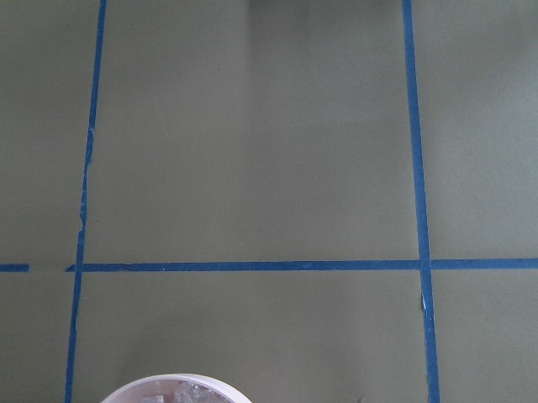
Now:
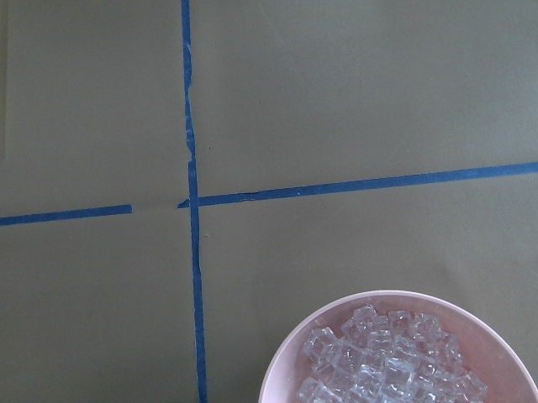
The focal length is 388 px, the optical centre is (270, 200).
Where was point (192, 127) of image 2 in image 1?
[86, 200]
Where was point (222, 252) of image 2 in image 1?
[95, 314]
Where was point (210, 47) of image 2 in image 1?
[109, 132]
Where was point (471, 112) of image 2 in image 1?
[312, 211]
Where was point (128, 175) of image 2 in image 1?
[30, 238]
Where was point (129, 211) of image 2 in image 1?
[27, 270]
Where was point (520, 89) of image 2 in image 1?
[356, 194]
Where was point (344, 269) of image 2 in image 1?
[192, 340]
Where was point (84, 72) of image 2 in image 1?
[8, 144]
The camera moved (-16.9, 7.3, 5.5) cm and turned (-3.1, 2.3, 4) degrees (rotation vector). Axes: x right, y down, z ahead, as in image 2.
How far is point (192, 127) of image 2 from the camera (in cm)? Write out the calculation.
In image 1: (86, 200)
Lens distortion: small
Corrected for the turn = (86, 200) rotated by (3.1, -2.3, -4) degrees = (66, 192)
Shift in x = 66 - 192 = -126 px
Pixels from centre = 66 - 270 = -204 px
Depth = (focal length × move right - pixels from centre × move ahead) / shift = (388 × (-16.9) - (-204) × 5.5) / (-126) = (-6557.2 - (-1122)) / (-126) = -5435.2 / (-126) = 43.1 cm
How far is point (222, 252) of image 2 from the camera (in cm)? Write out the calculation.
In image 1: (95, 314)
Lens distortion: small
Corrected for the turn = (95, 314) rotated by (3.1, -2.3, -4) degrees = (87, 306)
Shift in x = 87 - 222 = -135 px
Pixels from centre = 87 - 270 = -183 px
Depth = (focal length × move right - pixels from centre × move ahead) / shift = (388 × (-16.9) - (-183) × 5.5) / (-135) = (-6557.2 - (-1006.5)) / (-135) = -5550.7 / (-135) = 41.1 cm
